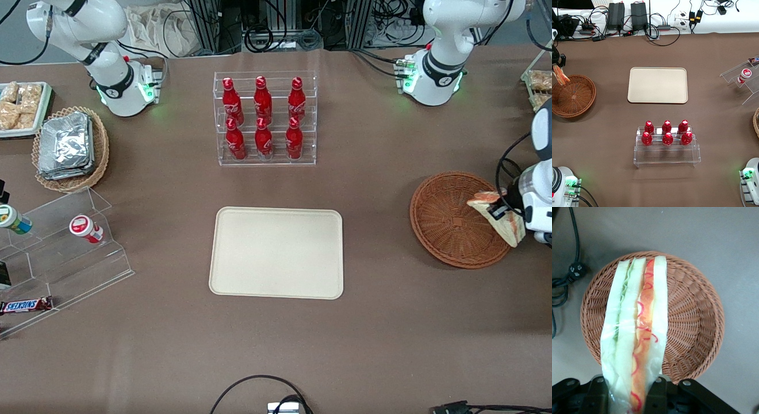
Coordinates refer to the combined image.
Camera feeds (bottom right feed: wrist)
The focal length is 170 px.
### Quick one: depth of the sandwich seen at column 636, row 336? Measure in mm. Roughly is fine. Just the number.
114

### Quick one: depth of pixel column 591, row 302? Measure in mm. Roughly is fine. Just the number.
352

### Quick one: depth of pixel column 630, row 377? Measure in mm. Roughly is fine. Just the number.
104

